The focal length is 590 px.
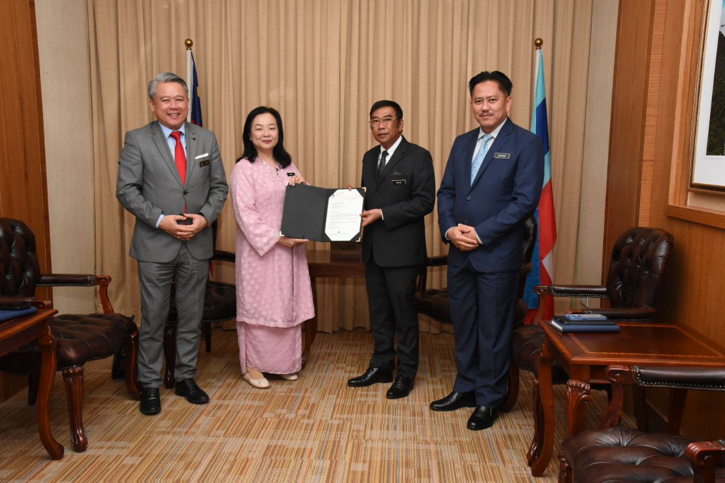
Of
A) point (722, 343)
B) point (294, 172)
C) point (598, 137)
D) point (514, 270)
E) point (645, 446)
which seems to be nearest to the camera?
point (645, 446)

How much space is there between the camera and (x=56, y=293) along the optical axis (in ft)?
14.6

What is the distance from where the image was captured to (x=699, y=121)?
272 cm

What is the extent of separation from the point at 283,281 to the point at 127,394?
1191 mm

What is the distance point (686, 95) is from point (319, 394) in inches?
102

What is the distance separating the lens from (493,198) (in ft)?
10.2

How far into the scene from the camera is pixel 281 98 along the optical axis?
4.97m

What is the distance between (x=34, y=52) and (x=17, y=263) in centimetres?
152

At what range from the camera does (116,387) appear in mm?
3785

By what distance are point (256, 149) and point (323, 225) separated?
0.62 m

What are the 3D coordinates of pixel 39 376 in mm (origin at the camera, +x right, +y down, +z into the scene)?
(-1909, 796, 3500)

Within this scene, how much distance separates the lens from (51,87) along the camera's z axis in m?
4.40

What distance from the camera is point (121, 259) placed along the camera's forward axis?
5.19 meters

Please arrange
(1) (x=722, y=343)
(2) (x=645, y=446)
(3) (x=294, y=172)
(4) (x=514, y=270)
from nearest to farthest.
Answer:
(2) (x=645, y=446) < (1) (x=722, y=343) < (4) (x=514, y=270) < (3) (x=294, y=172)

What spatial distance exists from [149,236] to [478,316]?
1897 mm

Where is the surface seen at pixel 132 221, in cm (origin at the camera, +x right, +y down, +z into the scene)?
(-200, -18, 513)

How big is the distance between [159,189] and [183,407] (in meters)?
1.28

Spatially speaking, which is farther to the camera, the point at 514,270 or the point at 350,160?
the point at 350,160

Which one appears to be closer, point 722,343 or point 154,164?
point 722,343

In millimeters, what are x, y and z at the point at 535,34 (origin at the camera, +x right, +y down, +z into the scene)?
(1381, -1654, 4727)

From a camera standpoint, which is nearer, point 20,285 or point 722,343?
point 722,343

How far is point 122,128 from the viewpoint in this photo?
5.07m

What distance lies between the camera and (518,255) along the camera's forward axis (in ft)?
10.4
